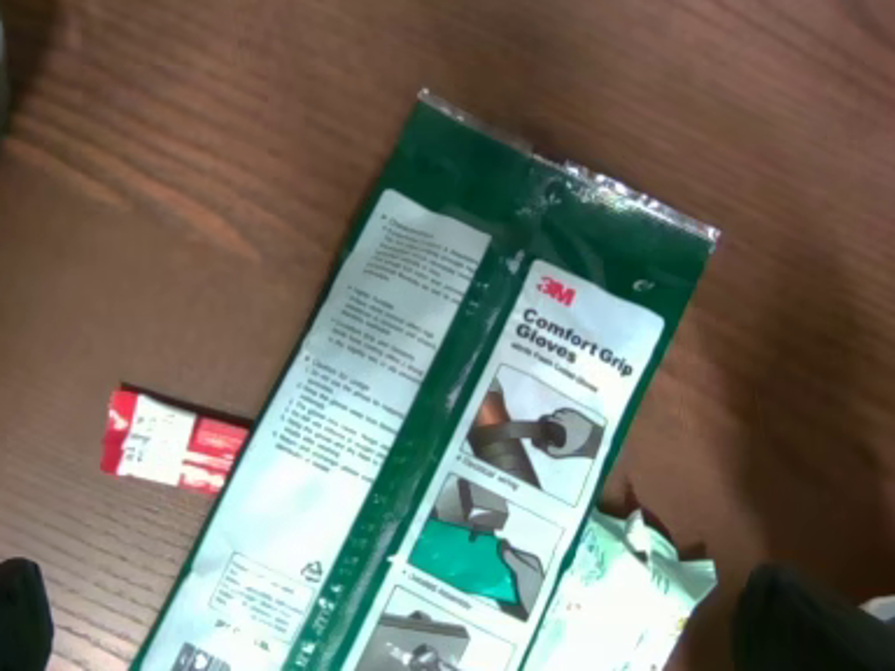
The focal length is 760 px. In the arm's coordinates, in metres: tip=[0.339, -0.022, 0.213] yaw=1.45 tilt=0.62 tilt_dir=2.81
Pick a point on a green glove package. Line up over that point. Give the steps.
Green glove package: at (341, 641)
Going straight down, the gripper lands at: (305, 502)
Error right in the picture ≈ 0.015 m
Error up in the picture ≈ -0.052 m
Picture right, in the arm's axes = (cos(yaw), sin(yaw)) = (cos(1.45), sin(1.45)) = (0.121, 0.993)
Picture up, in the arm's axes = (-sin(yaw), cos(yaw)) = (-0.993, 0.121)
Move = error right × picture right + error up × picture up = 0.015 × (0.121, 0.993) + (-0.052) × (-0.993, 0.121) = (0.053, 0.009) m
New position = tip + move = (0.339, -0.022) + (0.053, 0.009) = (0.392, -0.013) m
Length of the move = √(0.053² + 0.009²) = 0.054 m
Lined up already (within 0.02 m)? 0.054 ≥ 0.02, so no
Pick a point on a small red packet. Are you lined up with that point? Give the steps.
Small red packet: at (175, 443)
Going straight down, the gripper lands at: (305, 502)
Error right in the picture ≈ -0.051 m
Error up in the picture ≈ 0.021 m
Picture right, in the arm's axes = (cos(yaw), sin(yaw)) = (cos(1.45), sin(1.45)) = (0.121, 0.993)
Picture up, in the arm's axes = (-sin(yaw), cos(yaw)) = (-0.993, 0.121)
Move = error right × picture right + error up × picture up = -0.051 × (0.121, 0.993) + 0.021 × (-0.993, 0.121) = (-0.027, -0.048) m
New position = tip + move = (0.339, -0.022) + (-0.027, -0.048) = (0.312, -0.070) m
Length of the move = √((-0.027)² + (-0.048)²) = 0.055 m
Lined up (within 0.02 m)? 0.055 ≥ 0.02, so no
